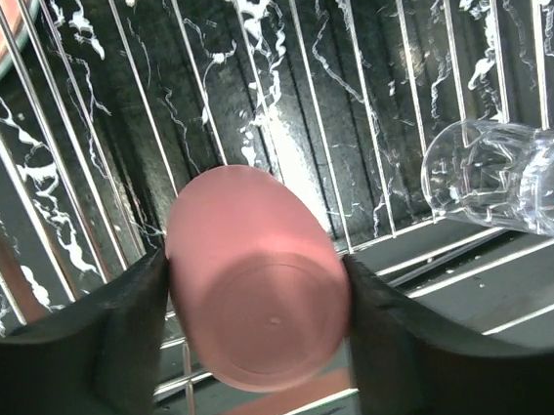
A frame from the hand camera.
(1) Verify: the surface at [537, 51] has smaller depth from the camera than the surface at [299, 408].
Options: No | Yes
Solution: No
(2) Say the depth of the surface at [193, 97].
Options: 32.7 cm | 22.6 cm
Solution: 22.6 cm
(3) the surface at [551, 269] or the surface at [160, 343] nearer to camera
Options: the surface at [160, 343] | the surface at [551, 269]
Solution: the surface at [160, 343]
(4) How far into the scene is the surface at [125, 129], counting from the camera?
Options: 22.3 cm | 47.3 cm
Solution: 22.3 cm
